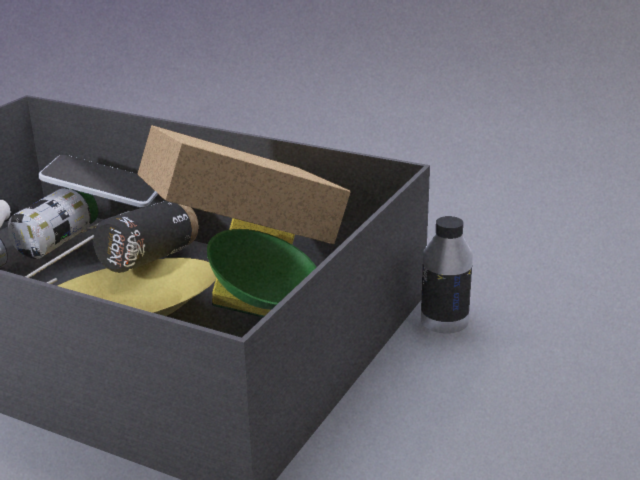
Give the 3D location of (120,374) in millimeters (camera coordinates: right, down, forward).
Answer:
(-176, 118, 816)

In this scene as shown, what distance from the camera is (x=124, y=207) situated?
1.29 meters

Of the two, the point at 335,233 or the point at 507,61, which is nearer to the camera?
the point at 335,233

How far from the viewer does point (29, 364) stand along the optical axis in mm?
872

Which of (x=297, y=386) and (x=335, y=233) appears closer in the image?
(x=297, y=386)

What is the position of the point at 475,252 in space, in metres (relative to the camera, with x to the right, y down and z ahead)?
(0.204, 0.016, 1.217)

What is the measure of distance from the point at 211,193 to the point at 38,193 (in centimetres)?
54.9

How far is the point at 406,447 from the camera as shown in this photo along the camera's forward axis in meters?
0.87

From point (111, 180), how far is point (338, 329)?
432mm

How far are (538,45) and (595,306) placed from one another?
3.753ft

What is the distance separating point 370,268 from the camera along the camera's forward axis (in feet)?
3.09

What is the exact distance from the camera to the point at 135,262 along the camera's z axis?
1.10m

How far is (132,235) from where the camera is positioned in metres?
1.09

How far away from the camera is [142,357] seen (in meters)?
0.79

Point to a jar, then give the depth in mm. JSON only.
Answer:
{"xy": [51, 222], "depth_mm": 1133}

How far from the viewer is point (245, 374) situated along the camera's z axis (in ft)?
2.44

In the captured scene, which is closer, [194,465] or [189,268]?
[194,465]

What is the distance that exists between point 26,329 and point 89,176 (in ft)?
1.20
